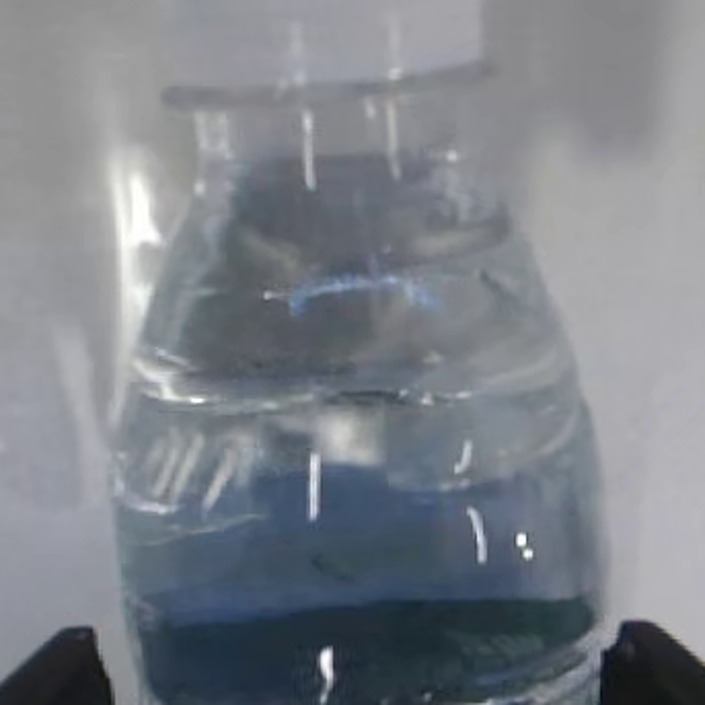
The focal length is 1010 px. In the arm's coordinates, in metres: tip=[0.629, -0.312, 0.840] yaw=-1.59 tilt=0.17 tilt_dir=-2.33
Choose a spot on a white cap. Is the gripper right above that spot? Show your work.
White cap: pixel (239, 38)
Going straight down, the gripper lands at: (352, 654)
Gap right in the image: about -0.008 m
Gap up in the image: about 0.062 m
Image right, in the arm's axes = (cos(yaw), sin(yaw)) = (cos(-1.59), sin(-1.59)) = (-0.019, -1.000)
Image up, in the arm's axes = (-sin(yaw), cos(yaw)) = (1.000, -0.019)
Move = gap right * image right + gap up * image up = -0.008 * (-0.019, -1.000) + 0.062 * (1.000, -0.019) = (0.062, 0.007) m
Target = tip + move = (0.629, -0.312) + (0.062, 0.007) = (0.691, -0.305) m
Length of the move = sqrt(0.062^2 + 0.007^2) = 0.062 m
Lined up (within 0.02 m)? 0.062 >= 0.02, so no
